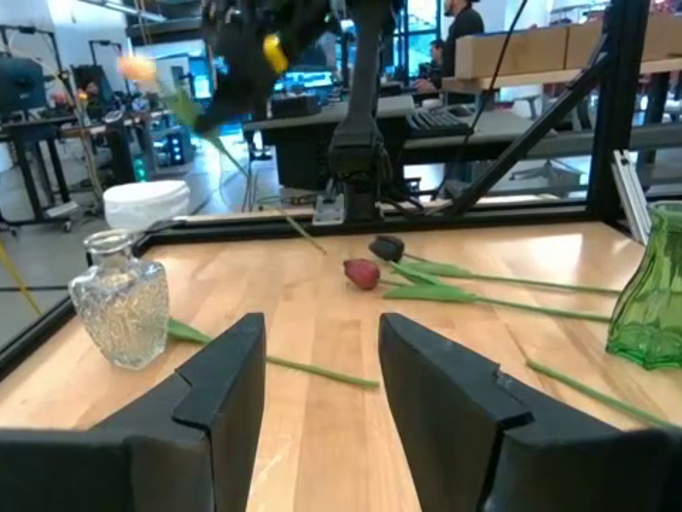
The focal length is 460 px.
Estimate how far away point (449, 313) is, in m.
0.482
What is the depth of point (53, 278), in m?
3.348
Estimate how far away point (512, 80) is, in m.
2.329
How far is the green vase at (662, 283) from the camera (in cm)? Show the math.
Real size ≈ 13.5 cm
Endpoints: (647, 369), (678, 202)
Size in the image = √((678 − 647)² + (369 − 202)²) = 170 px
Depth = focal length × real size ÷ size in the image = 460 × 13.5 ÷ 170 = 36.5 cm
